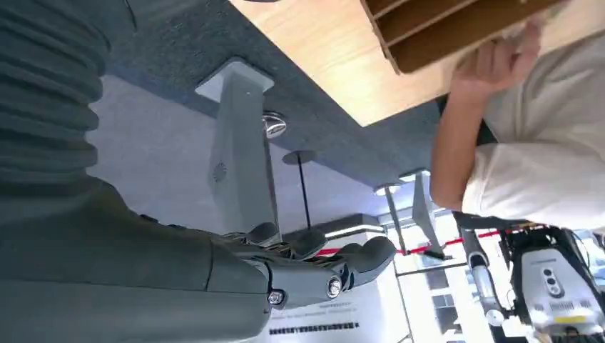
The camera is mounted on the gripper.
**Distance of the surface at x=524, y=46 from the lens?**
~42 centimeters.

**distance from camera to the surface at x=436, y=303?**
~576 centimeters.

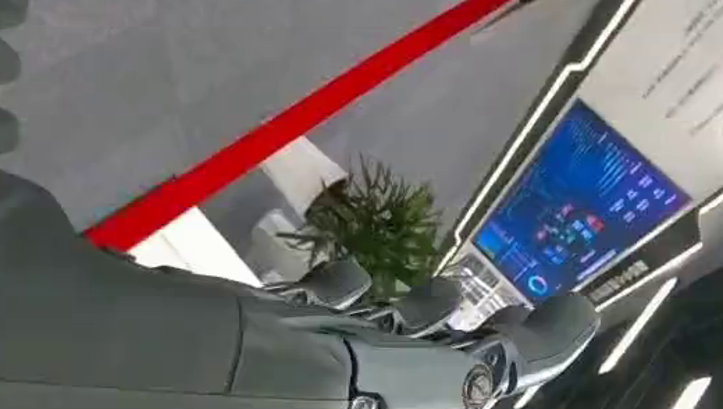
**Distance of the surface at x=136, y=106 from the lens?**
~205 centimeters.

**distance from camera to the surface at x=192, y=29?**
~194 centimeters.

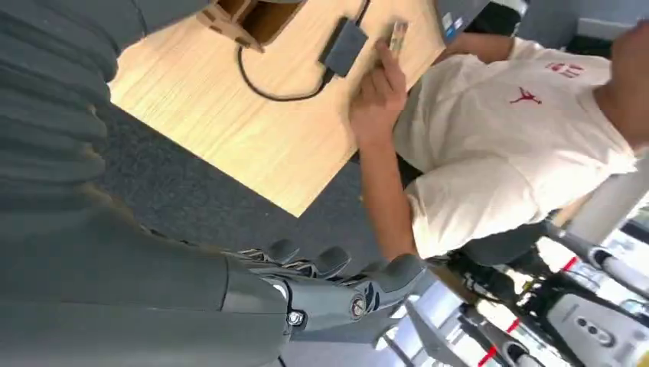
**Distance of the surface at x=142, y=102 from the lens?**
~36 centimeters.

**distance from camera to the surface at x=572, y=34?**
~268 centimeters.

